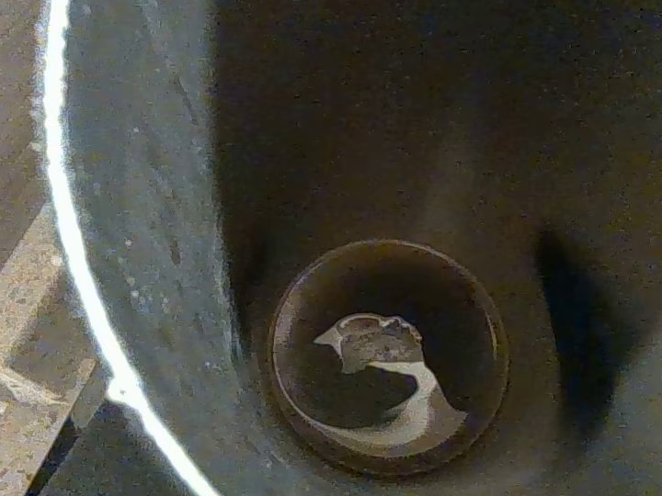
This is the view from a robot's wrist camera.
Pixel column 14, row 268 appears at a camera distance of 19.8 centimetres.
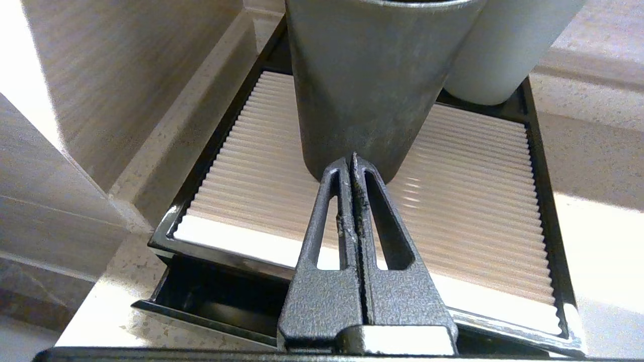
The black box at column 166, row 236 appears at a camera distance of 17.2 centimetres.
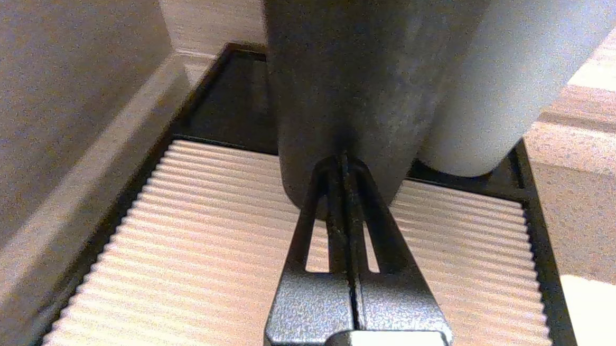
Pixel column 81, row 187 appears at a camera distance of 21.2 centimetres.
